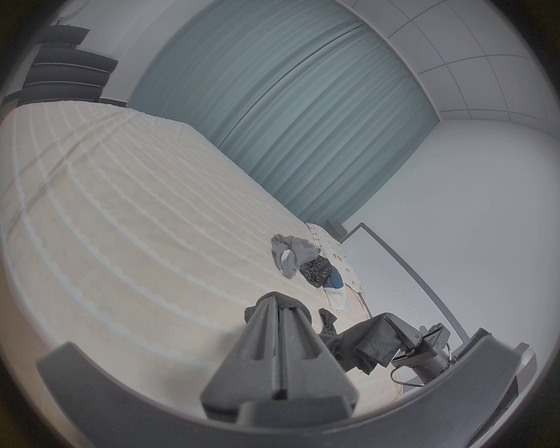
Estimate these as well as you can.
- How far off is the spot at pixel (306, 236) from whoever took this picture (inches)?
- Approximately 48.3 inches
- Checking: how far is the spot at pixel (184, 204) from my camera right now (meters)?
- Approximately 0.413 meters
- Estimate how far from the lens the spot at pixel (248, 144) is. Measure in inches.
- Approximately 57.3 inches
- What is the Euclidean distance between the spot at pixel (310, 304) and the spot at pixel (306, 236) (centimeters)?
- Approximately 73.6 centimeters
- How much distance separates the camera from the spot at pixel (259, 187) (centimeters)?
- Approximately 130.1 centimeters
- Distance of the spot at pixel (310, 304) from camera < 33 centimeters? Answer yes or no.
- No
